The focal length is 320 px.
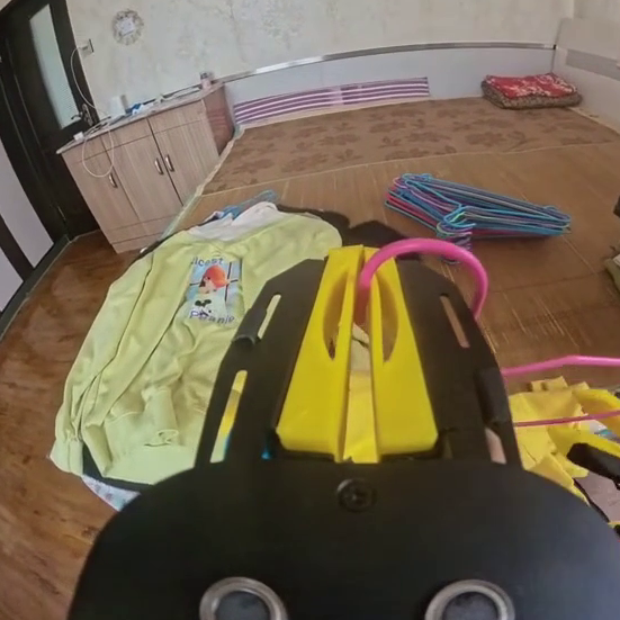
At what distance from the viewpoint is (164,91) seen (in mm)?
1866

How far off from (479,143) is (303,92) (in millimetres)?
1298

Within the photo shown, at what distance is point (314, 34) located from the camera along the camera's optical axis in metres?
1.545

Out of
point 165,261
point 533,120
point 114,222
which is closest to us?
point 165,261

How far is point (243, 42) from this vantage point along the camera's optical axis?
1.605 meters

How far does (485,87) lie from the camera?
5.219 feet

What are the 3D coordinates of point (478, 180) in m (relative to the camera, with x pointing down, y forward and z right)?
(-0.442, 0.939, 0.589)

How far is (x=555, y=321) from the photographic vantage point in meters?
0.525

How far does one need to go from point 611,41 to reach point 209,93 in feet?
8.496

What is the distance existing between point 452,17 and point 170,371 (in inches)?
96.31

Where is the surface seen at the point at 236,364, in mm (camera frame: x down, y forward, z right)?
(14, 84, -19)

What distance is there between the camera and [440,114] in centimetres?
151.9

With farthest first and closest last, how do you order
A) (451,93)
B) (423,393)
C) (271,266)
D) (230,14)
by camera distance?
(451,93), (230,14), (271,266), (423,393)

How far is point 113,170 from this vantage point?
185.9cm

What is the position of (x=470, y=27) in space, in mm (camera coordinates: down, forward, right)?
(-1875, 1366, 1026)

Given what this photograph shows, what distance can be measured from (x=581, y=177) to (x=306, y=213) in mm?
1041

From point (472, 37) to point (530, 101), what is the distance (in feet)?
2.124

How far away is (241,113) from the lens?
6.398ft

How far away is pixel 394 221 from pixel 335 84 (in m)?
1.549

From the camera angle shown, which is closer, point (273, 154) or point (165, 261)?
point (165, 261)

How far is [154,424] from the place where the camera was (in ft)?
1.669

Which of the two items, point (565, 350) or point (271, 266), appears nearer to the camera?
point (565, 350)

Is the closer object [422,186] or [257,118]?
[422,186]
